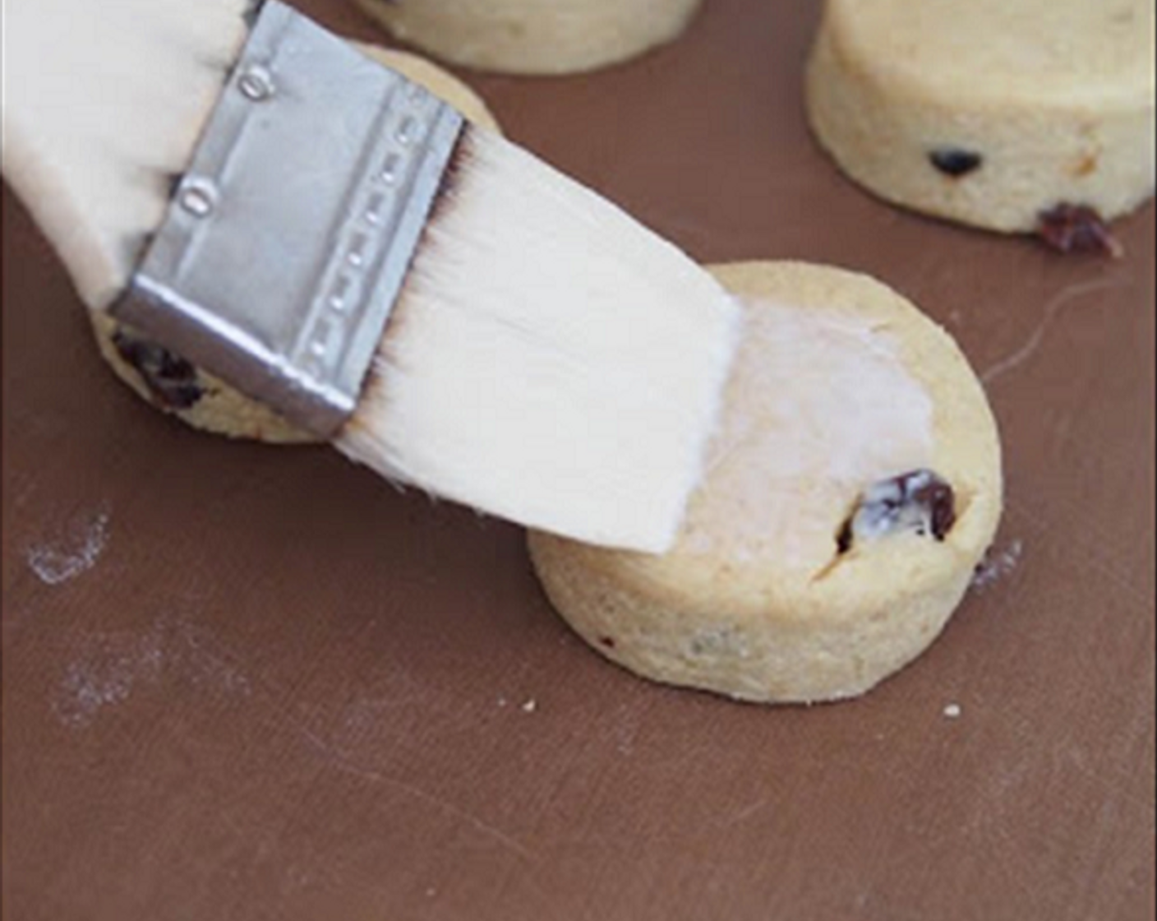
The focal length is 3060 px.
Q1. How far into the scene is the point at (570, 238), counting from the camera?
A1. around 13.9 inches

Q2. Range to the point at (209, 339)?
A2. around 12.7 inches

Q3. how far away is the white brush bristle @ (549, 358) from the dark raisin @ (901, 509)
A3. around 1.8 inches

Q4. Is the dark raisin @ (901, 509) at less than 20 inches from the camera?
A4. yes

